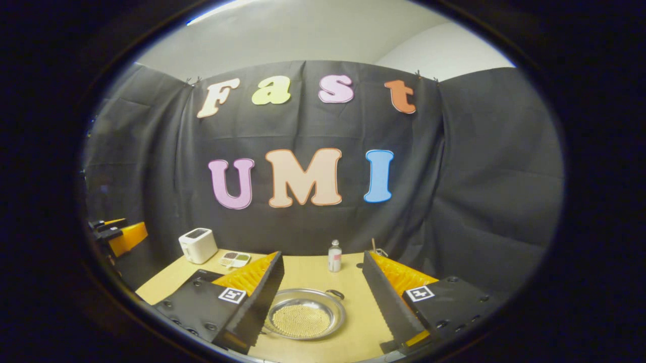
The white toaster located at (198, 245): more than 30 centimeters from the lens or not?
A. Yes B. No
A. Yes
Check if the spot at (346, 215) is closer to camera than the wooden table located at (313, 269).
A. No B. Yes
A. No
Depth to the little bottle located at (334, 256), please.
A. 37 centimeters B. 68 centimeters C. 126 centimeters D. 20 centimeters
B. 68 centimeters
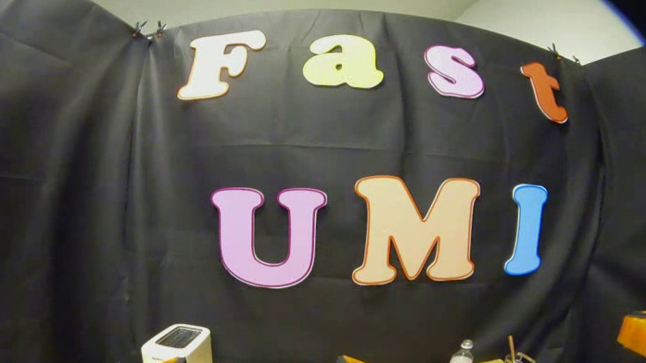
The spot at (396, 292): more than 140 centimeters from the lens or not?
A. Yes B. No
B. No
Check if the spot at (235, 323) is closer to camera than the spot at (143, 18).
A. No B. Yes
B. Yes
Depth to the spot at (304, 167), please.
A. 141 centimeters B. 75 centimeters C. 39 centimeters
B. 75 centimeters
